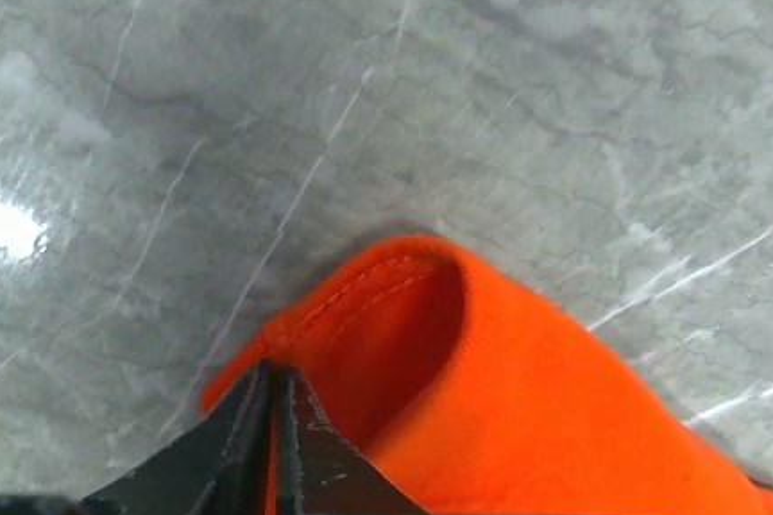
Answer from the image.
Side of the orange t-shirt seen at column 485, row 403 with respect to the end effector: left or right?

Right

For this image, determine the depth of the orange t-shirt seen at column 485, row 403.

15.0 cm

